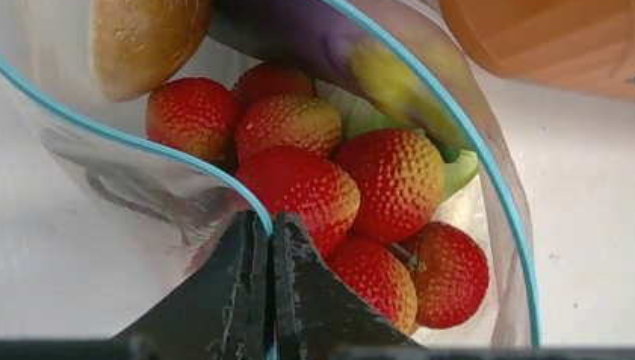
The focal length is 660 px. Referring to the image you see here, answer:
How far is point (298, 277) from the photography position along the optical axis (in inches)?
4.01

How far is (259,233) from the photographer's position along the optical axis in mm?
127

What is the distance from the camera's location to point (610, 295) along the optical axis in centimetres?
40.3

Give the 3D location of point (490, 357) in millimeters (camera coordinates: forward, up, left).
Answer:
(35, -9, -9)

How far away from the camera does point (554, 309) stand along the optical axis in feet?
1.27

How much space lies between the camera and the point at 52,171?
0.30 meters

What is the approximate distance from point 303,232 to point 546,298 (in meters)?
0.30

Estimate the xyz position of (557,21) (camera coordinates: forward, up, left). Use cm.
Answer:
(30.6, 7.3, -11.0)

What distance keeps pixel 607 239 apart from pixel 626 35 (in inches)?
6.29

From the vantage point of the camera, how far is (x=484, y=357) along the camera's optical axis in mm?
35

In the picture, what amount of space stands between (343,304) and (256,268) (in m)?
0.02

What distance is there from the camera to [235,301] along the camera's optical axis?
0.305 ft

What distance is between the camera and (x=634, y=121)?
0.42 metres

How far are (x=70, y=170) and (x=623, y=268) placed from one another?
0.32 m

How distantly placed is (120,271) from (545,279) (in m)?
0.24

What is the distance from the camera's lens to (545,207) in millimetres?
393

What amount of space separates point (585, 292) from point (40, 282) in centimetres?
30.2

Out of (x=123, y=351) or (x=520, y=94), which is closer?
(x=123, y=351)

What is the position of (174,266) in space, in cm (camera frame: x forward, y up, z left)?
(31.6, -4.2, 7.0)

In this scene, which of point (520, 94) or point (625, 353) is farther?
point (520, 94)
